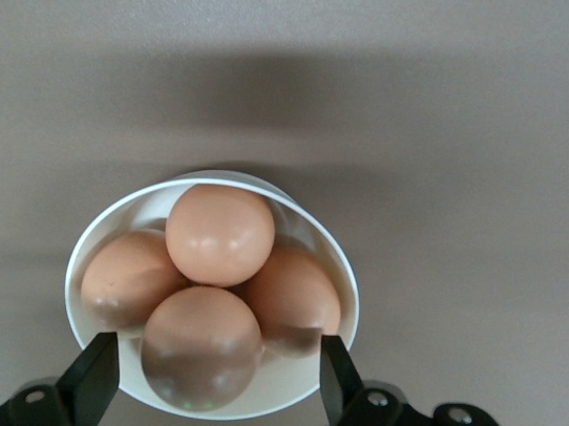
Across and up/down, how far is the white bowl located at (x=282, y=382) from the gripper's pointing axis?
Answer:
To center the white bowl located at (x=282, y=382) on the tool axis, the gripper moves 2.7cm right and 2.7cm down.
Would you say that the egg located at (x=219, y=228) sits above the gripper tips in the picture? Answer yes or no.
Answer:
Yes.
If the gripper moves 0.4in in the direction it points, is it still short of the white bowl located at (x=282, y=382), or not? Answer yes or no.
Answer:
yes
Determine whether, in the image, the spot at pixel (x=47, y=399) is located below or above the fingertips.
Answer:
The spot at pixel (x=47, y=399) appears below the fingertips in the image.
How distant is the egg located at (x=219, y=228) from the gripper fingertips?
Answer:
Roughly 5.4cm.
